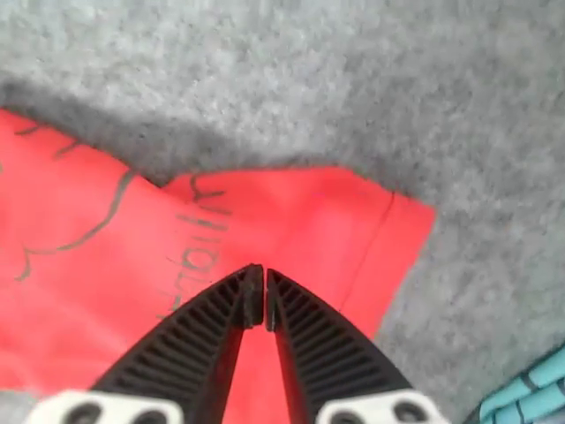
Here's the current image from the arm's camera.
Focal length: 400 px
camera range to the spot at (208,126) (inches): 5.7
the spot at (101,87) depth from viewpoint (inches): 5.5
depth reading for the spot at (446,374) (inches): 7.8
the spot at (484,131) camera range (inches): 5.6
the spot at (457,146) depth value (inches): 5.7
